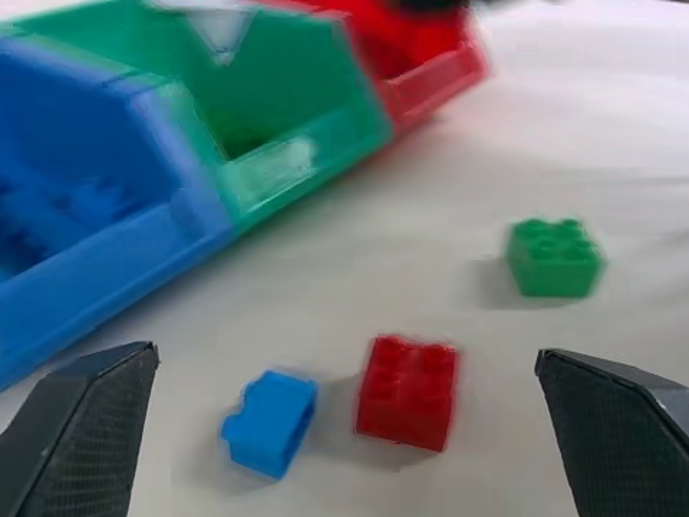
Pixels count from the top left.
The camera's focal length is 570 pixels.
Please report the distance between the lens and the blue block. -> about 18.6 cm
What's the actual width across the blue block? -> about 2.5 cm
